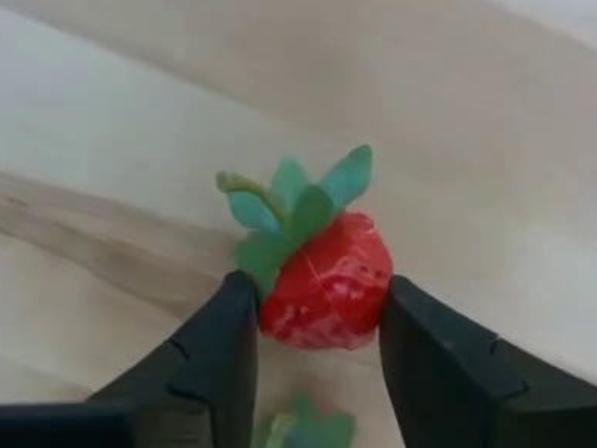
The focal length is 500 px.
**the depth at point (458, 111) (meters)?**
Looks like 0.121 m.

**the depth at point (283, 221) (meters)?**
Looks like 0.121 m.

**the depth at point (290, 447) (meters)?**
Looks like 0.138 m.

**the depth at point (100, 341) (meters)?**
Looks like 0.135 m.

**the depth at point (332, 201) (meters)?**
Looks like 0.119 m.

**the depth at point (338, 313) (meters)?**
Looks like 0.103 m.

